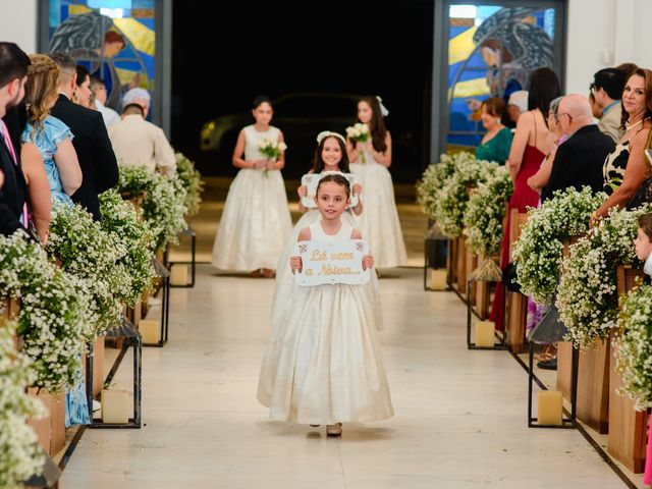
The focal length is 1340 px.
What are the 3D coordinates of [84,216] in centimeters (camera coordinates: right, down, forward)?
(-115, -13, 636)

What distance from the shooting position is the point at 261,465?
6.23m

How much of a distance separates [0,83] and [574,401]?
3.64 m

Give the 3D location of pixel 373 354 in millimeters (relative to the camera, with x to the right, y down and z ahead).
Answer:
(235, 544, 6660)

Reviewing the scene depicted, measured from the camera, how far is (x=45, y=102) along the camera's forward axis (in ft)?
20.4

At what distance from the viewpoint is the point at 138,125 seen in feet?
34.9

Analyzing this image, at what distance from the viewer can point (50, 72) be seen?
615 centimetres

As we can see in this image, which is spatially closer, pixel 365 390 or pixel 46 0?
pixel 365 390

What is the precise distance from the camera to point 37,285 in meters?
4.86

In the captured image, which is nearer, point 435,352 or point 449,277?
point 435,352

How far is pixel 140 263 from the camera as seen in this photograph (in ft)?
23.7

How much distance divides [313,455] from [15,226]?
208 cm

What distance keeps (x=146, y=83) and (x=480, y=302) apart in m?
4.51

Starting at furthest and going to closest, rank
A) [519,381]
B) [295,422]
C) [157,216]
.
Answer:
[157,216] → [519,381] → [295,422]

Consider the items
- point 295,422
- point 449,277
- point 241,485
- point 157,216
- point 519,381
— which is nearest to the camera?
point 241,485

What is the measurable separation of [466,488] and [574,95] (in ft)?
10.2

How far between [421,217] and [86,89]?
41.3 ft

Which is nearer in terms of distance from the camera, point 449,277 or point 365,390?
point 365,390

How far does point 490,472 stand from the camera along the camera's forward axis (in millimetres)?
6191

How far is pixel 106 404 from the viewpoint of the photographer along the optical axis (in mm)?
6938

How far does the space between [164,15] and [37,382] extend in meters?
8.72

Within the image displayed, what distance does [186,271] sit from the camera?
12.6 meters

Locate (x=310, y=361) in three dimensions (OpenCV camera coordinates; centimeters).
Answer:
(-8, 57, 658)
